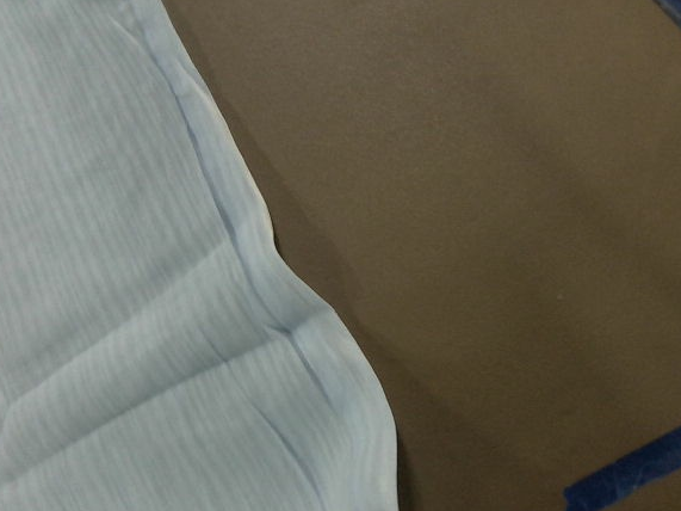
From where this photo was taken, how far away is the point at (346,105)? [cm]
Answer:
Approximately 21.3 cm
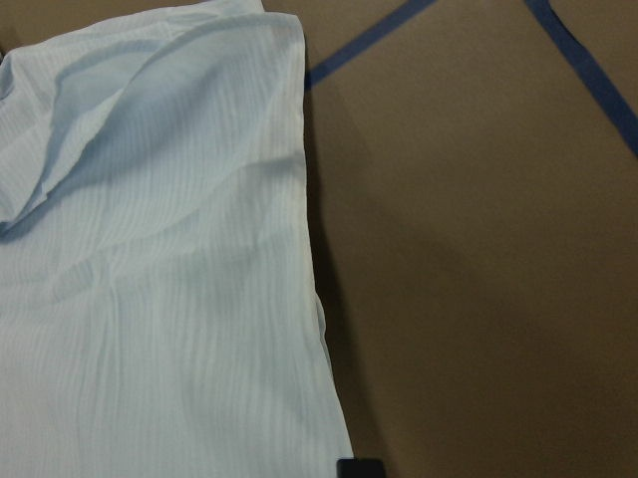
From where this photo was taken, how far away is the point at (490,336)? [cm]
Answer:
Approximately 22.0 cm
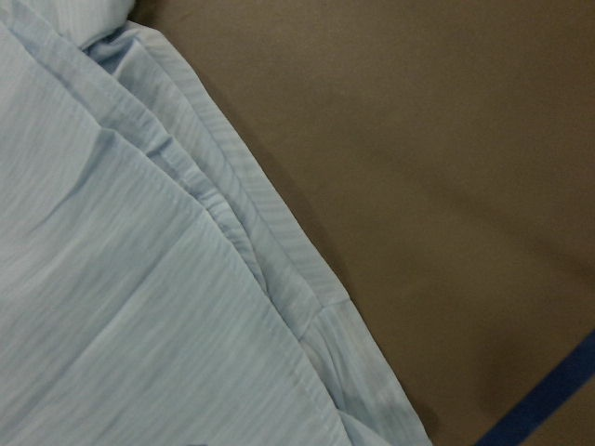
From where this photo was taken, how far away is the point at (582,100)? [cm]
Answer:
Approximately 15.0 cm
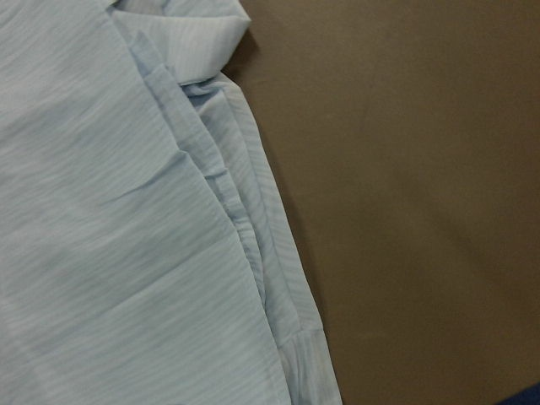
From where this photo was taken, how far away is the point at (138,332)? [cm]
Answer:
Approximately 23.2 cm
